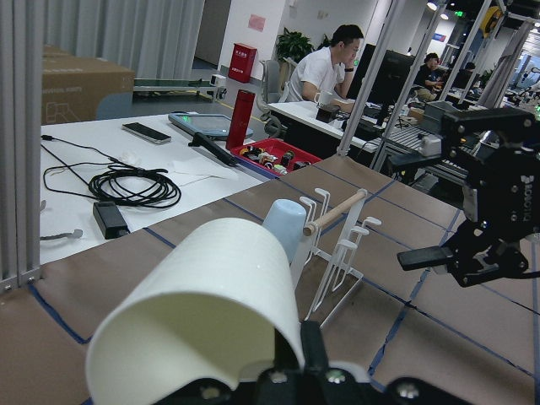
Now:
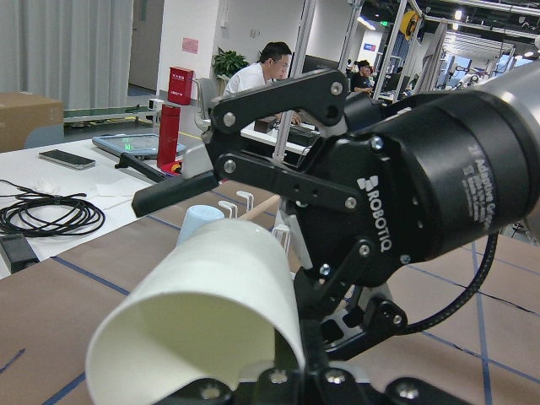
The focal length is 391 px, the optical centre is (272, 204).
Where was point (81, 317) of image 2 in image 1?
hidden
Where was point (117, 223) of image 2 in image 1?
[192, 200]
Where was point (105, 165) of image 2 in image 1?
[180, 142]
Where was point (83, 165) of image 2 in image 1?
[160, 140]
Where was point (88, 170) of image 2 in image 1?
[164, 145]
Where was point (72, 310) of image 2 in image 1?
hidden
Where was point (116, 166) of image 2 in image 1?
[189, 144]
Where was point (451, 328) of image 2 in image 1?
[506, 344]
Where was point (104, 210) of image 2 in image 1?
[180, 187]
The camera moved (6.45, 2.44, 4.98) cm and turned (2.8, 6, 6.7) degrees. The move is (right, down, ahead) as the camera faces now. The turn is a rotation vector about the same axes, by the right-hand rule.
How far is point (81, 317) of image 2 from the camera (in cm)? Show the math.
Match in image 1: hidden, so can't triangulate
Depth ≈ 56.2 cm
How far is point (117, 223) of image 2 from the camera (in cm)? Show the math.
Match in image 1: (192, 200)
Lens distortion: small
Corrected for the turn = (192, 200) rotated by (-2.8, -6, -6.7) degrees = (149, 231)
Disparity in x = 149 − 117 = 32 px
Pixels from centre = 149 − 272 = -123 px
Depth = (focal length × move right − pixels from centre × move ahead) / disparity = (391 × 6.45 − (-123) × 4.98) / 32 = (2521.95 − (-612.54)) / 32 = 3134.49 / 32 = 98.0 cm
